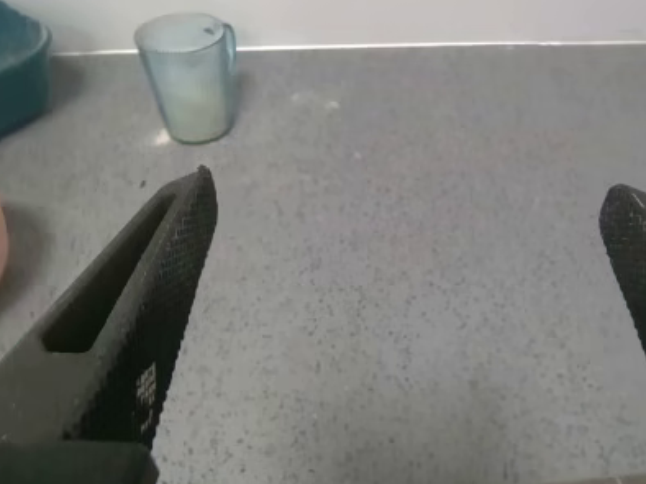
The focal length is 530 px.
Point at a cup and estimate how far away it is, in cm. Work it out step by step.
Pixel: (187, 41)
Edges: (176, 13), (218, 137)
Size in pixels = √((218 - 176)² + (137 - 13)²) = 131 px
Real size ≈ 12.8 cm
Distance from the camera = focal length · real size / size in pixels = 530 · 12.8 / 131 = 51.8 cm
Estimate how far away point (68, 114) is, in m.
0.58
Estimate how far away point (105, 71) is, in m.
0.65
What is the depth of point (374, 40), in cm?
70.4
